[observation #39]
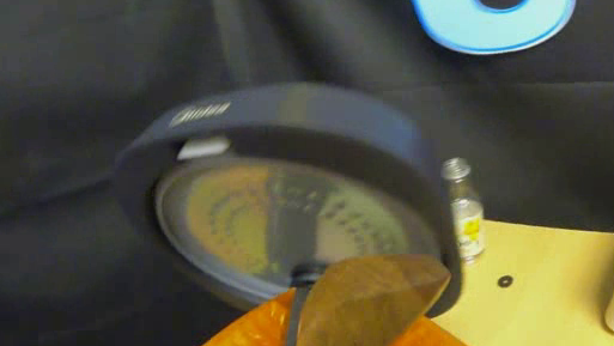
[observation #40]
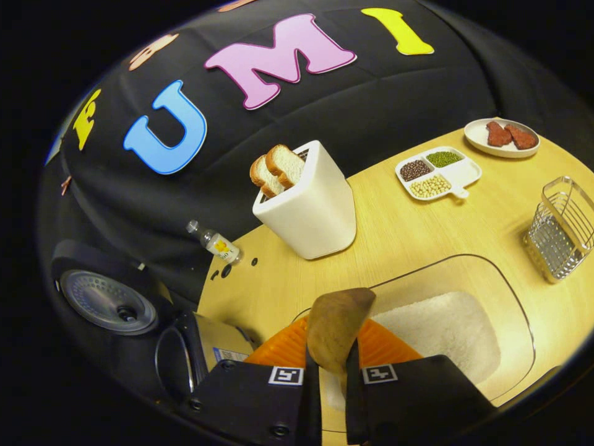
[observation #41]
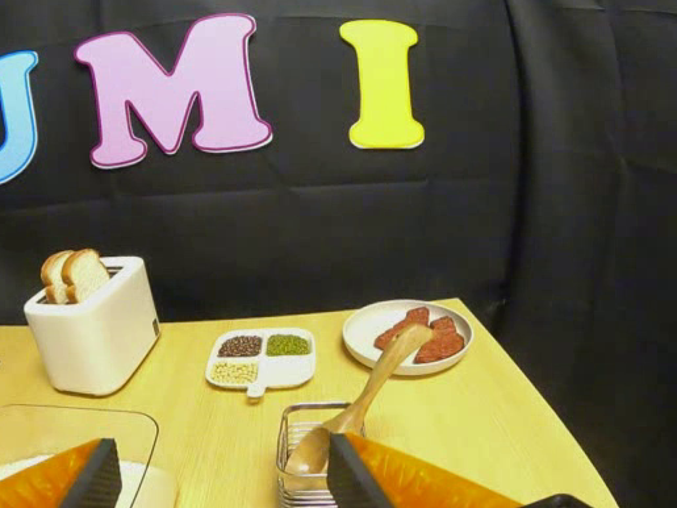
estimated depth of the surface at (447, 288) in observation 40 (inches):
7.2
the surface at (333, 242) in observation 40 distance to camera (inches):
13.2
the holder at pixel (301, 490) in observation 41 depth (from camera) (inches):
12.5
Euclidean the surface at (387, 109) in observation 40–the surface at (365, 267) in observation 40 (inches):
20.5
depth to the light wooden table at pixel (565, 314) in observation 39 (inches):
15.6
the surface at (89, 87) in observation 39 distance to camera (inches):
28.8
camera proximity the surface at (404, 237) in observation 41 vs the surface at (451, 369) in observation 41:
surface at (451, 369) in observation 41
